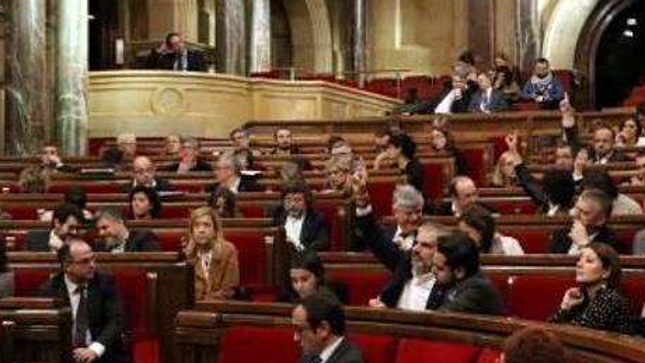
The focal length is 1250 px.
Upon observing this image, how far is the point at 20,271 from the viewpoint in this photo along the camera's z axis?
248 inches

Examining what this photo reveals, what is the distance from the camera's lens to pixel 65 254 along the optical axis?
5.81m

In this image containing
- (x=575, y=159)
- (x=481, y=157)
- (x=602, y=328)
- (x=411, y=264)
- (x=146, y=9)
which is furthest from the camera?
(x=146, y=9)

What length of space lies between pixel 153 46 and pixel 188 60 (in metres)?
1.35

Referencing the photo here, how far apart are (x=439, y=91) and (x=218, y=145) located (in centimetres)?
403

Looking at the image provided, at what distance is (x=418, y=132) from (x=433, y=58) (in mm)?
7137

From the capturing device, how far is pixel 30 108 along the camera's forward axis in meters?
12.4

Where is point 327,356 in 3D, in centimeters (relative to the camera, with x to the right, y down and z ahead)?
(2, 57, 405)

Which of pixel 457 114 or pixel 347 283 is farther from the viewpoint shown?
pixel 457 114

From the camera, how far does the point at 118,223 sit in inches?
268

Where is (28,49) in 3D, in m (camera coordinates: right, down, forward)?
(-2.87, -1.28, 12.42)

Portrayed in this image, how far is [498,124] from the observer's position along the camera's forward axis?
12831mm

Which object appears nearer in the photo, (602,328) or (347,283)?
(602,328)

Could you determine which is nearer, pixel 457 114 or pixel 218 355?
pixel 218 355

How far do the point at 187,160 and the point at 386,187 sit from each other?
7.75ft

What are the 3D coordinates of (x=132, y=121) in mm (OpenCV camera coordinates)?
(-2177, -689, 14499)

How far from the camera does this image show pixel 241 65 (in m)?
17.1

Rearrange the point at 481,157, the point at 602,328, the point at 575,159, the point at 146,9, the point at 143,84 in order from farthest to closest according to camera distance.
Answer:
1. the point at 146,9
2. the point at 143,84
3. the point at 481,157
4. the point at 575,159
5. the point at 602,328

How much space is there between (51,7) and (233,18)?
3893 mm

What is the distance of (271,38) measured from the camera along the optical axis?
2030 cm

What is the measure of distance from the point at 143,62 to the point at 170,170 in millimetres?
5235

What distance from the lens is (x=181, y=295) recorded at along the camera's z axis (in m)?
6.03

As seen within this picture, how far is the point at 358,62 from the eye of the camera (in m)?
20.4
